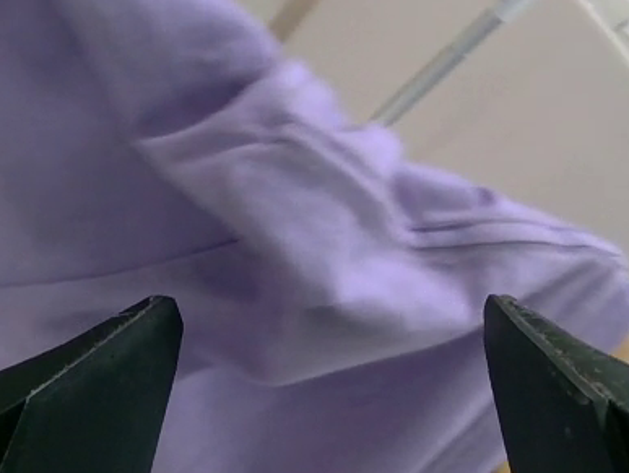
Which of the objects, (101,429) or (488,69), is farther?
(488,69)

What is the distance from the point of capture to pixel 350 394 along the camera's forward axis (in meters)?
0.184

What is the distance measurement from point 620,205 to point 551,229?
0.588 meters

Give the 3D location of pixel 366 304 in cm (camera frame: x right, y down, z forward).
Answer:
(1.2, 1.6, 14.5)

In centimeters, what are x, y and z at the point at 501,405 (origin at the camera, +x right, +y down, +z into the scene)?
(4.0, 3.6, 13.2)

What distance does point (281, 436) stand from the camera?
0.188 metres

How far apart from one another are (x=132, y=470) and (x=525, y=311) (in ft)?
0.271

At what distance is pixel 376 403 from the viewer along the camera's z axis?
18.3 cm

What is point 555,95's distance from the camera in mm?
716

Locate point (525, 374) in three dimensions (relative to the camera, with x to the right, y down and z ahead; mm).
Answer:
(38, 25, 113)

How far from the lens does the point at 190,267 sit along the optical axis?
0.160 metres

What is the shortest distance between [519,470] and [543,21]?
2.288 feet

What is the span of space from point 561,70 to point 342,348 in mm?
658

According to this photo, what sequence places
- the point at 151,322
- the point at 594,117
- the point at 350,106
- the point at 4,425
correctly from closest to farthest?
the point at 4,425, the point at 151,322, the point at 594,117, the point at 350,106

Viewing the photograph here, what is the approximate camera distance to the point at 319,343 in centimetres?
15.0

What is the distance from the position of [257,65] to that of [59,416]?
0.085 metres

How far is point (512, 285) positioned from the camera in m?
0.172

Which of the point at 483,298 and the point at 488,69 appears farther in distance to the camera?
the point at 488,69

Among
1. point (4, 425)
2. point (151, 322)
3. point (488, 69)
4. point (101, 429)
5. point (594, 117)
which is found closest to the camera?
point (4, 425)

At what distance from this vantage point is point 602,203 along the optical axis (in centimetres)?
70.2

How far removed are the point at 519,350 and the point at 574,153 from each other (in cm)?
66.1

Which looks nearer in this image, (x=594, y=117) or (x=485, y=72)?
(x=594, y=117)

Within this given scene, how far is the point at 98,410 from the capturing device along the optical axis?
10.6 centimetres
